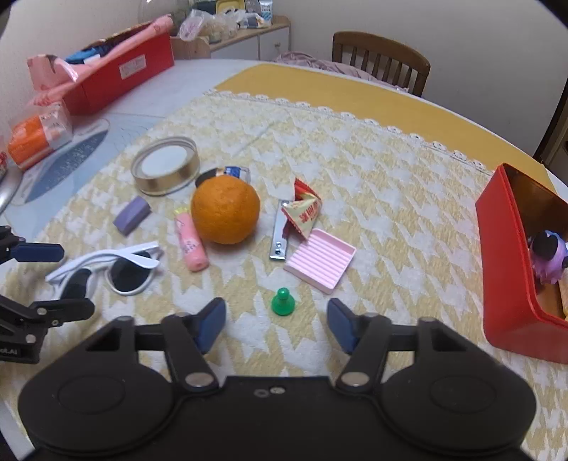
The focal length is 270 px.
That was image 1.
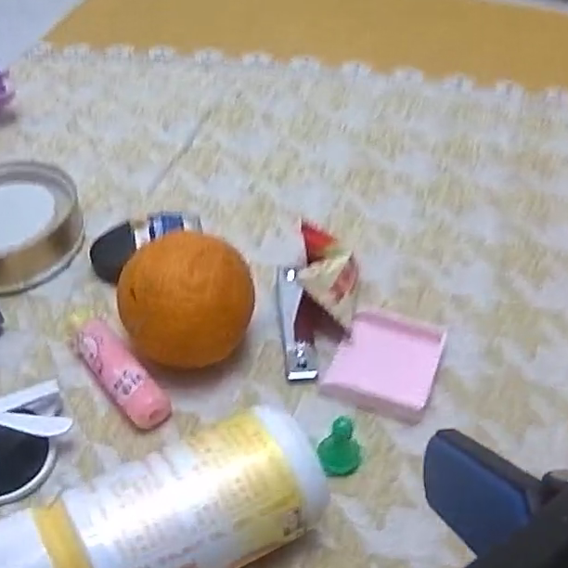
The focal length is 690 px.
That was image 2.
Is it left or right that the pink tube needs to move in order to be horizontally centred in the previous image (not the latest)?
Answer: right
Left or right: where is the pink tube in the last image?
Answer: left
